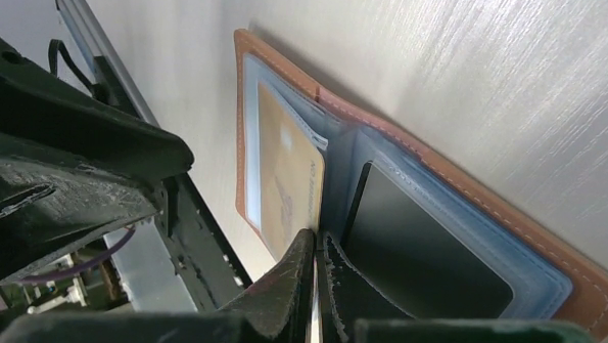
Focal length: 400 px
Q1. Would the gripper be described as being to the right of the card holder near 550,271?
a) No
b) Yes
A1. a) No

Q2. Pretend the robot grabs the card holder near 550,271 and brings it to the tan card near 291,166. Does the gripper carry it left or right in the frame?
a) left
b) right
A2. a) left

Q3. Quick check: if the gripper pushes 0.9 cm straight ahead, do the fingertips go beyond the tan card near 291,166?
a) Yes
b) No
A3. b) No

